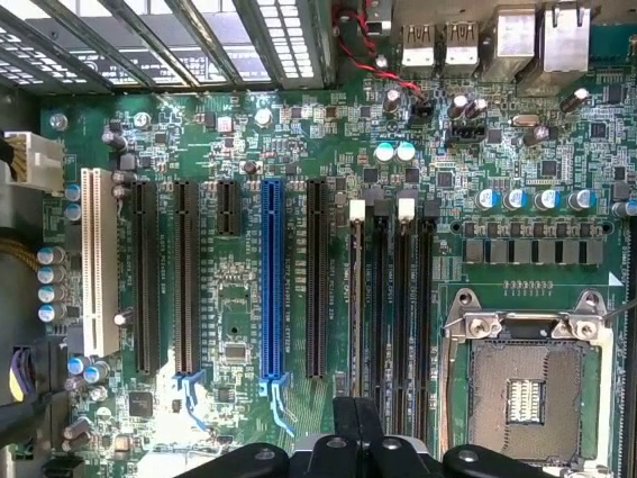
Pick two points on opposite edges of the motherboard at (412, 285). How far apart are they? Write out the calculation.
Real span ~ 26.7 cm
Edges: (46, 296), (627, 280)
Span in pixels = sqrt((627 - 46)**2 + (296 - 280)**2) = 581 px
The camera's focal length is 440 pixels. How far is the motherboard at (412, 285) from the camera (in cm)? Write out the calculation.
Depth = focal length * real span / span in pixels = 440 * 26.7 / 581 = 20.2 cm
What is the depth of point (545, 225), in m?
0.197
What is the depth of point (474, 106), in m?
0.188
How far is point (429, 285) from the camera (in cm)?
20.0
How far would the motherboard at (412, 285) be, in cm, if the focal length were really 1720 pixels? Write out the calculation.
Depth = focal length * real span / span in pixels = 1720 * 26.7 / 581 = 79.0 cm
